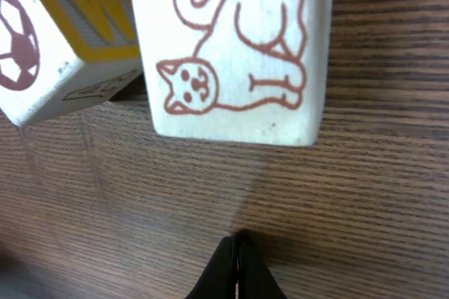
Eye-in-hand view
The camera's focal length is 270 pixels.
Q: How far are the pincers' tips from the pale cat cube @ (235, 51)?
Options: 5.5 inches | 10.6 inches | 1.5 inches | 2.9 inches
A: 2.9 inches
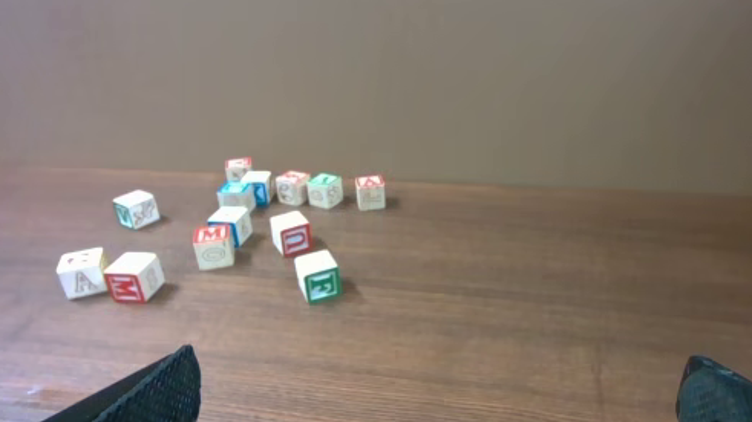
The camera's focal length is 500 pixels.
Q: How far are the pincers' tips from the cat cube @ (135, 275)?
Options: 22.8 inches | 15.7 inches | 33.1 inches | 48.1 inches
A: 15.7 inches
